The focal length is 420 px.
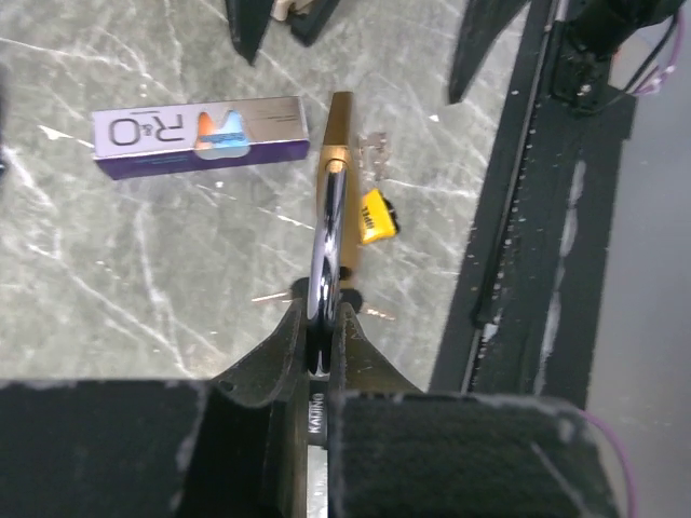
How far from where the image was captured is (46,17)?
1.386 ft

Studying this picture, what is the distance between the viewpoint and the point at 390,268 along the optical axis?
16.49 inches

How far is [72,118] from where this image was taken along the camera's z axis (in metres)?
0.40

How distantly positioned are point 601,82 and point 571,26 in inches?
3.16

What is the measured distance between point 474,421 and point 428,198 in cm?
42.5

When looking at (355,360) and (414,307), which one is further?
(414,307)

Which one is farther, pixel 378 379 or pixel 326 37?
pixel 326 37

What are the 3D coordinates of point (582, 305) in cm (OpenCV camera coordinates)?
(24.9, 4.6, 43.9)

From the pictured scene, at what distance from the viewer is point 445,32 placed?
0.50 metres

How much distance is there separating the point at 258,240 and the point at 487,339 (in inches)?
9.59

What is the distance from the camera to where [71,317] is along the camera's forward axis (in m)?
0.36

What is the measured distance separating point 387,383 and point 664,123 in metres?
0.62

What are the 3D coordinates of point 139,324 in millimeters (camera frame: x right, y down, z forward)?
(-179, 55, 369)

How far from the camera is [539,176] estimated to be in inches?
18.53

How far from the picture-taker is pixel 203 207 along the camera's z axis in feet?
1.32

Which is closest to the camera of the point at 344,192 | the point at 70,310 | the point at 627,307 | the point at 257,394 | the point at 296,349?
the point at 257,394

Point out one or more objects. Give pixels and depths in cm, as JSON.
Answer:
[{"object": "brass padlock", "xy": [343, 123], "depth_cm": 15.5}]

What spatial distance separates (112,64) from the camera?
1.386 feet
